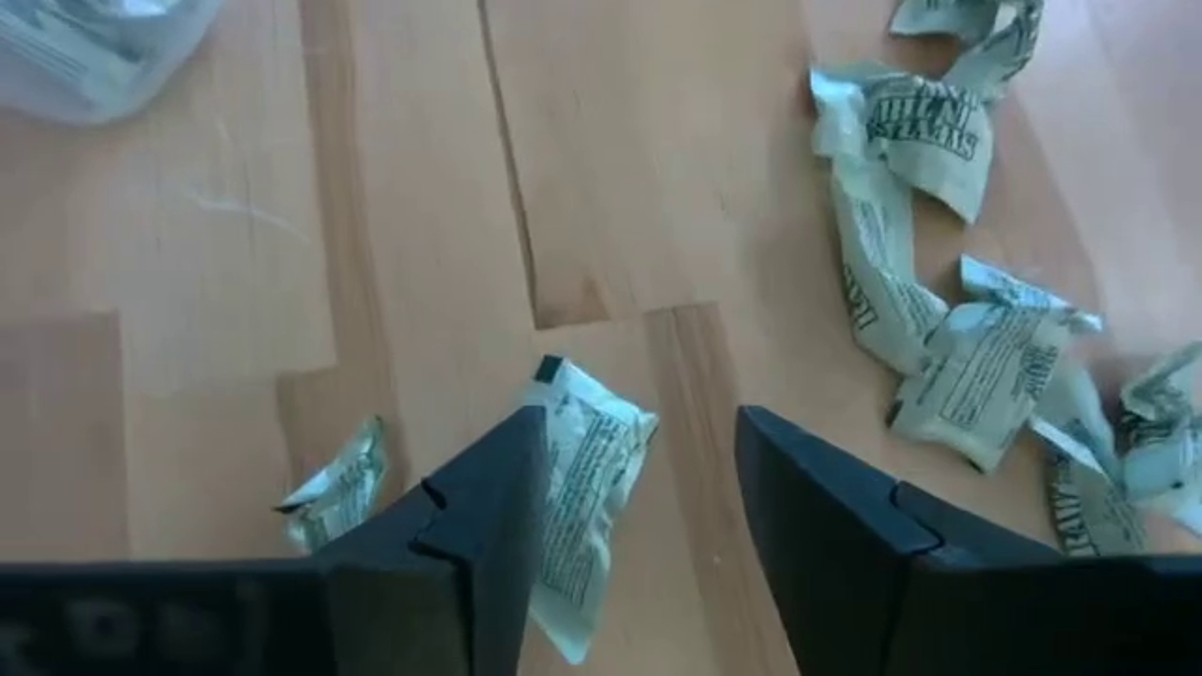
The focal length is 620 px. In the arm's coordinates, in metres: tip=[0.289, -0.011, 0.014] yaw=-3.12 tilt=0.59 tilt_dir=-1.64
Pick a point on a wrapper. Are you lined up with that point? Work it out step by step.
Wrapper: pixel (577, 498)
Spot straight below the gripper: (640, 446)
Error right in the picture ≈ -0.013 m
Error up in the picture ≈ -0.011 m
Picture right, in the arm's axes = (cos(yaw), sin(yaw)) = (cos(-3.12), sin(-3.12)) = (-1.000, -0.022)
Picture up, in the arm's axes = (-sin(yaw), cos(yaw)) = (0.022, -1.000)
Move = error right * picture right + error up * picture up = -0.013 * (-1.000, -0.022) + (-0.011) * (0.022, -1.000) = (0.013, 0.011) m
Goal = tip + move = (0.289, -0.011) + (0.013, 0.011) = (0.302, 0.000) m
Length of the move = sqrt(0.013^2 + 0.011^2) = 0.017 m
Lined up (within 0.02 m)? 0.017 < 0.02, so yes
